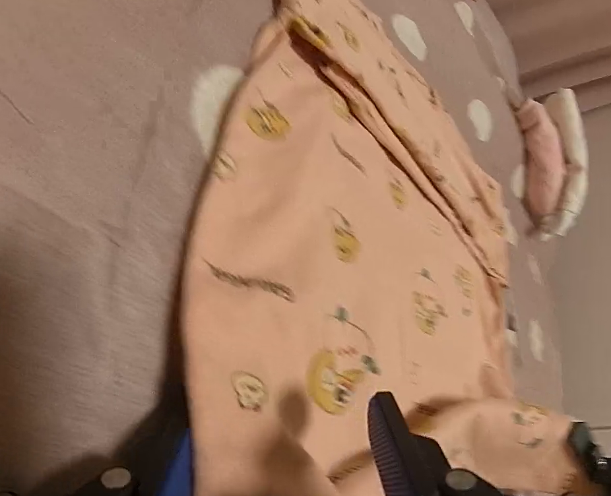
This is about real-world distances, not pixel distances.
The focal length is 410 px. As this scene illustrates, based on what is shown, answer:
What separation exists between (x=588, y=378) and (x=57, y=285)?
1.330m

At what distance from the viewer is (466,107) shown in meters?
0.537

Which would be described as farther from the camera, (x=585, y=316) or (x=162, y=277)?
(x=585, y=316)

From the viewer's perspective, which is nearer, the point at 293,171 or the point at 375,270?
the point at 293,171

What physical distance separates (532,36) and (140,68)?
1537mm

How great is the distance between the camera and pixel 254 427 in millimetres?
113

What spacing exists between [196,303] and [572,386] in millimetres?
1282

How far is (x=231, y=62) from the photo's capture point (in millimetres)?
171

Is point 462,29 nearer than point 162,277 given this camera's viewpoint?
No

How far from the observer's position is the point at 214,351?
0.378 feet

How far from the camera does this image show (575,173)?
0.634 meters

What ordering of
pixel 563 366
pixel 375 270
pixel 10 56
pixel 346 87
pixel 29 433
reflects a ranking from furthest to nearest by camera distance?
1. pixel 563 366
2. pixel 346 87
3. pixel 375 270
4. pixel 10 56
5. pixel 29 433

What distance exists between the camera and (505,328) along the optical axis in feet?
1.322

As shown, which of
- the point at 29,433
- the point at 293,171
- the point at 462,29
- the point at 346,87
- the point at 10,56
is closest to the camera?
the point at 29,433

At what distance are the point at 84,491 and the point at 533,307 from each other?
2.235 ft

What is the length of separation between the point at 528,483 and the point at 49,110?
33.6 cm

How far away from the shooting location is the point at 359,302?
0.610 ft

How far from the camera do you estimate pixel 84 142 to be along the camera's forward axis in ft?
0.348

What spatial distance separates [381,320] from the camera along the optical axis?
197 millimetres

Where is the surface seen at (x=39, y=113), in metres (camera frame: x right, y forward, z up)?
(-0.077, 0.096, 0.042)

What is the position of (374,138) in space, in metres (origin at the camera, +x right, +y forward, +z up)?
(0.046, 0.261, 0.073)

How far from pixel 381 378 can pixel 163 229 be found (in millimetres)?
123

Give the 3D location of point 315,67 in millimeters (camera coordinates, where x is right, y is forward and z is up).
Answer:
(6, 221, 106)
